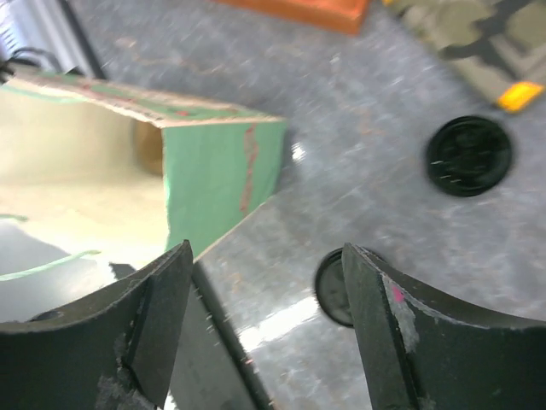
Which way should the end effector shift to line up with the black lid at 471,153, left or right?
right
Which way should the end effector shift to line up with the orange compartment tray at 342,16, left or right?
right
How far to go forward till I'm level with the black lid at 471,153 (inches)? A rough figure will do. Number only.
9
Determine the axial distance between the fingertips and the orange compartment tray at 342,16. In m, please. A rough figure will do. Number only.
0.38
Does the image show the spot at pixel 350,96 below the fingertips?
no
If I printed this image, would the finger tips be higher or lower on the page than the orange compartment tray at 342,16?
lower
